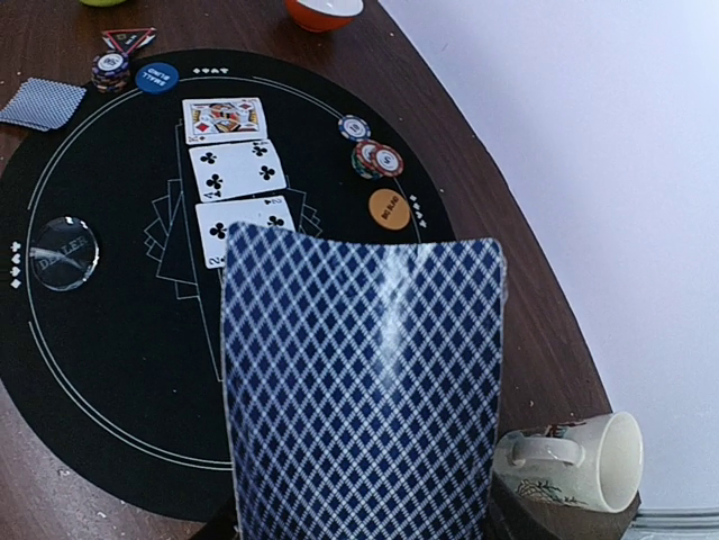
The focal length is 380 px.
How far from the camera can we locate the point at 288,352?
0.067 m

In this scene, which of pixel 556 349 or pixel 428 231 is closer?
pixel 428 231

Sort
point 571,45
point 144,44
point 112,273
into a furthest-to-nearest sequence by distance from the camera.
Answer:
1. point 571,45
2. point 144,44
3. point 112,273

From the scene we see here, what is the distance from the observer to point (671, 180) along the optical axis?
13.54 inches

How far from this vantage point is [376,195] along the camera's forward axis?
40.0 cm

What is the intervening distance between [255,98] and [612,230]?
0.467 meters

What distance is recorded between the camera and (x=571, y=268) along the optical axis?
488 millimetres

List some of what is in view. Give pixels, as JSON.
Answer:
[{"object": "orange bowl", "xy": [324, 10]}]

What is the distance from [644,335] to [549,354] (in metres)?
0.146

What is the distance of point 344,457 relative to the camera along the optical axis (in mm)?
66

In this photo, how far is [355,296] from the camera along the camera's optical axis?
0.234 ft

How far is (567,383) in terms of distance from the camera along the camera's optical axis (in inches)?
17.45

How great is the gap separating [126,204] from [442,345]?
313mm

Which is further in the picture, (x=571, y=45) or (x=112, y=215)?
(x=571, y=45)

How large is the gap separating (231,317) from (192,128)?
336mm

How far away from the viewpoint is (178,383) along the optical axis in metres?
0.257

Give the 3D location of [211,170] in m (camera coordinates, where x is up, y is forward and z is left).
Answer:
(0.089, 0.327, 0.142)

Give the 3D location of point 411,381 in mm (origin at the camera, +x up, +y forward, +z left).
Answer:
(-22, 70, -9)
